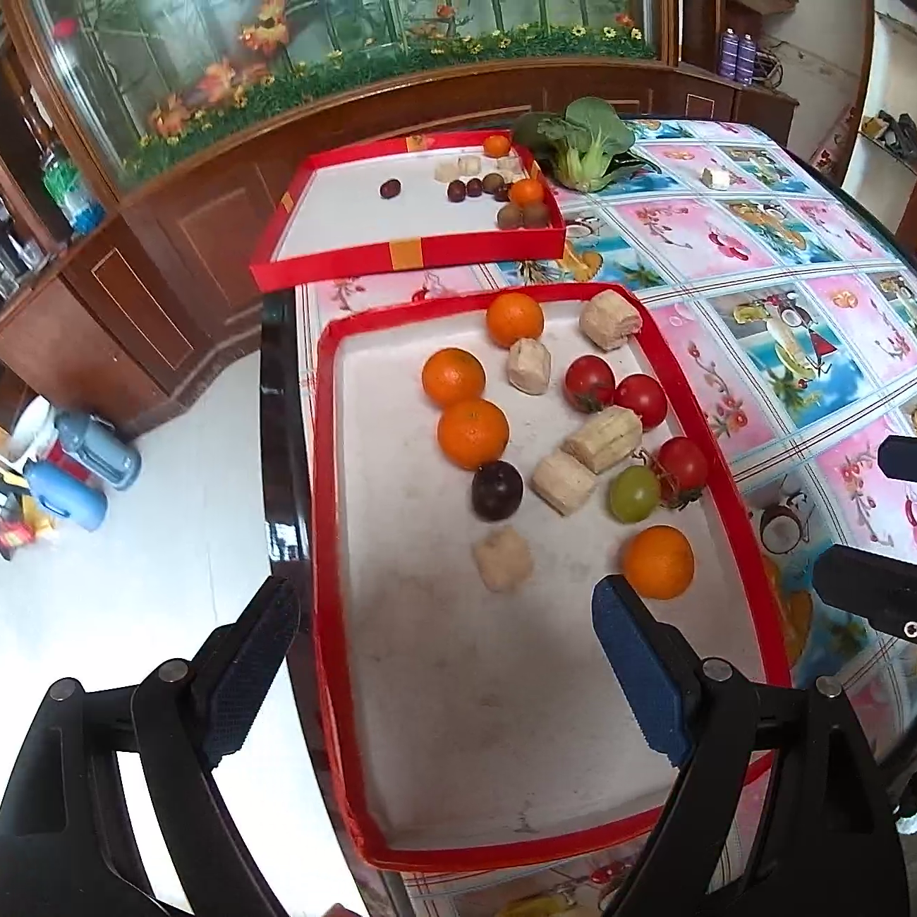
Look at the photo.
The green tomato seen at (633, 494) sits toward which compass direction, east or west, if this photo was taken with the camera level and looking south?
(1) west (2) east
1

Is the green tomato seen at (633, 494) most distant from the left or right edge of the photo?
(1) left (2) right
1

